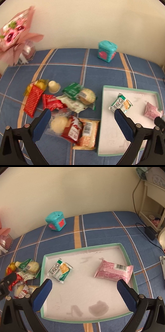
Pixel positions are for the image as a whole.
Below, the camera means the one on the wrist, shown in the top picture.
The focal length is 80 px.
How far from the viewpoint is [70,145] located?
18.0 cm

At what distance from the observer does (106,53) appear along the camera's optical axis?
33.3cm

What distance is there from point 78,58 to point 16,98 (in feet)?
1.213

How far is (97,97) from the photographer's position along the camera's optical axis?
27.1 centimetres

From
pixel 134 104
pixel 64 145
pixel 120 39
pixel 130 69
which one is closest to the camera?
pixel 64 145

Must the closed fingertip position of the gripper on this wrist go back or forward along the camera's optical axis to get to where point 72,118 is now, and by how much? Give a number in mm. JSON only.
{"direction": "forward", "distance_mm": 70}

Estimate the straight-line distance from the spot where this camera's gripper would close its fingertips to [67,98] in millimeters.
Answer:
109

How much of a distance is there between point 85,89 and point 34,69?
0.302 meters

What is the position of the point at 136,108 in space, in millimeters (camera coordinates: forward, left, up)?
(235, -212, -98)

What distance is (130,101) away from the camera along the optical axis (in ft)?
0.826

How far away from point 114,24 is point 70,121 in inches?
19.72

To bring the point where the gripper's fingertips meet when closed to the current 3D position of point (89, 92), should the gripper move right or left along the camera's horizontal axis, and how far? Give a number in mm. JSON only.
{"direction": "right", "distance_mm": 23}

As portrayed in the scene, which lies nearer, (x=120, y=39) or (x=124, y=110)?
(x=124, y=110)

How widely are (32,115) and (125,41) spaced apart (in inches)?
24.05

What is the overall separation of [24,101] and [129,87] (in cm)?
45.4

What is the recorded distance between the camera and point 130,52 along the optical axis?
0.428 meters

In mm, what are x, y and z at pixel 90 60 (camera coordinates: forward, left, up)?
(376, -38, 112)

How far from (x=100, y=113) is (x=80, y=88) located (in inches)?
4.21

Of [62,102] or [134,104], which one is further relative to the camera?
[134,104]

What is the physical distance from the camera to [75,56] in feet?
1.297

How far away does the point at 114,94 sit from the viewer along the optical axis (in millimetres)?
270

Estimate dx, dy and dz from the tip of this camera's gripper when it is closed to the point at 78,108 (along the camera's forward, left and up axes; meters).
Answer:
(0.087, 0.012, -0.032)

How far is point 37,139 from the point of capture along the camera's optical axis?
56mm

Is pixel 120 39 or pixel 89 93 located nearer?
pixel 89 93

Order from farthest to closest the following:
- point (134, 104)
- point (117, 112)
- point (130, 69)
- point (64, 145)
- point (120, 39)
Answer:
point (120, 39) > point (130, 69) > point (134, 104) > point (64, 145) > point (117, 112)

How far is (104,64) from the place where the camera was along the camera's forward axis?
0.361 m

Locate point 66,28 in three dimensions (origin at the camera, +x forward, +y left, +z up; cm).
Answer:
(38.0, 9.6, 32.5)
